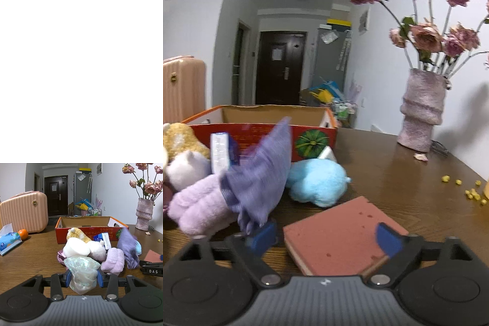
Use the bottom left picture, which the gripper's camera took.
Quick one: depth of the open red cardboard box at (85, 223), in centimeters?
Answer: 58.9 cm.
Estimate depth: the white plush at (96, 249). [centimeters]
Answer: 24.2 cm.
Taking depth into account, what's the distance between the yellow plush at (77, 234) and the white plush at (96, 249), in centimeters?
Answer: 7.0 cm.
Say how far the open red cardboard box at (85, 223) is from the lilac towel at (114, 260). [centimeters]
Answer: 41.2 cm.
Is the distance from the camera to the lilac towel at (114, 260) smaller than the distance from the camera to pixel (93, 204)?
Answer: Yes.
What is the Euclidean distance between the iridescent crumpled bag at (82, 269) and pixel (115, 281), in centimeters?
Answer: 5.3 cm.
